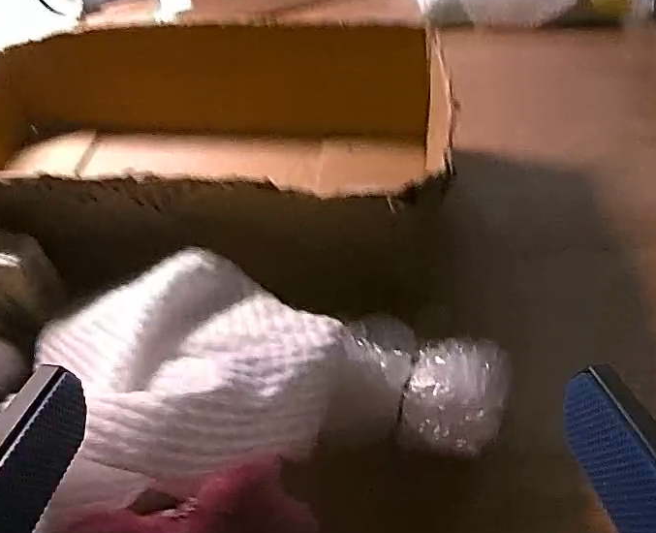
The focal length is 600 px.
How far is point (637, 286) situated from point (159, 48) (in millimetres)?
277

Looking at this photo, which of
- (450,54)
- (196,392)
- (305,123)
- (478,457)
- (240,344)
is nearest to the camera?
(196,392)

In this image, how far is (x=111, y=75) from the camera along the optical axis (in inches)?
12.71

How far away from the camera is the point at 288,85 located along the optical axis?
1.023ft

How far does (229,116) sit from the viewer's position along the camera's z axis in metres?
0.33

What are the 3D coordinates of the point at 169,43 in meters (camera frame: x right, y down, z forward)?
(-0.089, -0.122, 0.306)

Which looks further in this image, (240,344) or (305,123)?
(305,123)

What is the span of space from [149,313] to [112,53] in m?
0.20

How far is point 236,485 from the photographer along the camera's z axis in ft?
0.52

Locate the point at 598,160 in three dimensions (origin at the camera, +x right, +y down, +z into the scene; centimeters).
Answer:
(15.1, -5.6, 30.5)

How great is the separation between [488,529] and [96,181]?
0.19 meters

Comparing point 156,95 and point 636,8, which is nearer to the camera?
point 156,95

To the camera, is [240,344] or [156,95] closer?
[240,344]

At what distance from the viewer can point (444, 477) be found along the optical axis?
200 millimetres

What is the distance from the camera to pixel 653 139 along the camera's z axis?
1.029ft

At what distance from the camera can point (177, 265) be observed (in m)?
0.20

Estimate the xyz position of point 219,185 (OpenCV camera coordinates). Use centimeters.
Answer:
(-3.8, -2.8, 20.4)

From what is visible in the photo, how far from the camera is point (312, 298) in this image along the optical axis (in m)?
0.26

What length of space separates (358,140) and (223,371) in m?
0.19

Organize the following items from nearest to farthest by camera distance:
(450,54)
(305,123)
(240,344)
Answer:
1. (240,344)
2. (305,123)
3. (450,54)

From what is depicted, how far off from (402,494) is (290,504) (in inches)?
1.83

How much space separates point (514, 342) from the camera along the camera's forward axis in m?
0.23

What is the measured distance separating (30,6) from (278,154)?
311 millimetres
